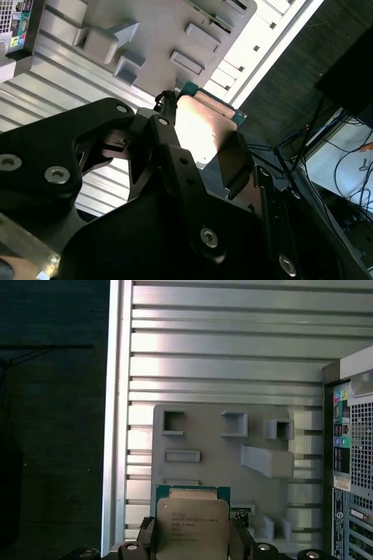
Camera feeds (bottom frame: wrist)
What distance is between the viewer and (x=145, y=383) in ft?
1.388

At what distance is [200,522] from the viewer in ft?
0.499

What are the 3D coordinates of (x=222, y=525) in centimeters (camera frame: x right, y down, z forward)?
(2.1, 6.2, 15.2)

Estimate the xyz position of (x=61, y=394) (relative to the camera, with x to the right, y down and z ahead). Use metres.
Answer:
(-0.611, -0.124, 1.246)

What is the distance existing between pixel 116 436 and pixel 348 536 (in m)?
0.393

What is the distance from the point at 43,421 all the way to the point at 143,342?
1.037 meters

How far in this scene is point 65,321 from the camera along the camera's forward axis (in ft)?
4.157

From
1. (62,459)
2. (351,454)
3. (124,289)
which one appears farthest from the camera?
(62,459)

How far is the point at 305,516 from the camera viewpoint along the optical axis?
42.4 cm

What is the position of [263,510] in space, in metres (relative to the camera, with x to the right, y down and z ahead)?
(0.121, 0.144, 0.414)

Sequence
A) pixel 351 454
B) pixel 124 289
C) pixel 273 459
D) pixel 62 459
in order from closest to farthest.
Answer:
1. pixel 273 459
2. pixel 351 454
3. pixel 124 289
4. pixel 62 459

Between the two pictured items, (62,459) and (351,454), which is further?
(62,459)

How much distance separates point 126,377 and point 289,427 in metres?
0.264

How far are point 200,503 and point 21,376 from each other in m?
1.394

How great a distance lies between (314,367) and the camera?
0.435 meters

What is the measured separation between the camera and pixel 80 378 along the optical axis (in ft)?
4.104

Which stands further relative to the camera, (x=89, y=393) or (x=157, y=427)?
(x=89, y=393)

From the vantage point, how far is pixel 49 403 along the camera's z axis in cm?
124.4

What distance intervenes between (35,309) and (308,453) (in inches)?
55.47

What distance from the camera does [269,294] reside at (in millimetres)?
436

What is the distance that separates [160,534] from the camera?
15.1 centimetres

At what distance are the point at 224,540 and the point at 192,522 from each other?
0.070ft

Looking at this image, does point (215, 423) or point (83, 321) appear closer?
point (215, 423)
